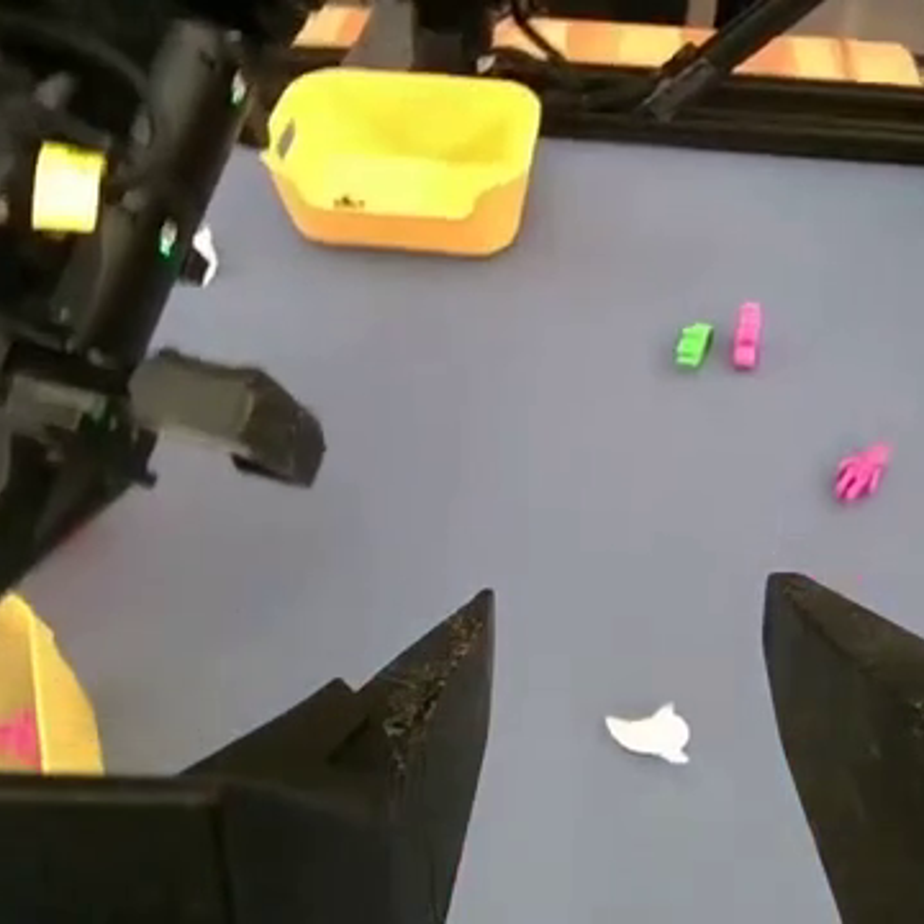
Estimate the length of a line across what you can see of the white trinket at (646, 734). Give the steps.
Real span: about 2.9 cm
Opposite edges: (612, 734), (689, 734)
Span in pixels = 689 - 612 = 77 px
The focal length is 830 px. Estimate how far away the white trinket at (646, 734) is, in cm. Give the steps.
Depth = focal length * real span / span in pixels = 830 * 2.9 / 77 = 31.3 cm
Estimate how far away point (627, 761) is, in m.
0.320
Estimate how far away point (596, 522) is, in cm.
38.7
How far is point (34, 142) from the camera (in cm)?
20.2
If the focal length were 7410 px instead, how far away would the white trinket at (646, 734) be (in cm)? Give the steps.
Depth = focal length * real span / span in pixels = 7410 * 2.9 / 77 = 279.1 cm
